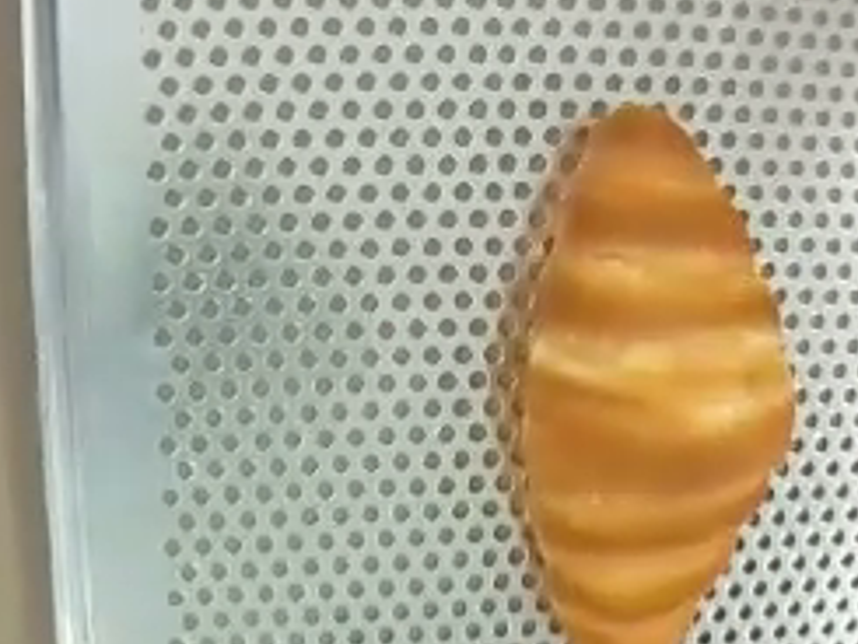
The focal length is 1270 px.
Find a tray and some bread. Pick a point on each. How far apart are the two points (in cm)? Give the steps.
Tray: pixel (327, 26), depth ≈ 29.9 cm
Bread: pixel (653, 369), depth ≈ 28.1 cm
Difference across the image ≈ 11.3 cm
Depth difference = 29.9 - 28.1 = 1.8 cm
Total distance = √(difference across the image² + depth difference²) = √(11.3² + 1.8²) = 11.4 cm
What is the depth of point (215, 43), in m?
0.298
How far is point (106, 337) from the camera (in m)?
0.316
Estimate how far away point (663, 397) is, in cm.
28.1
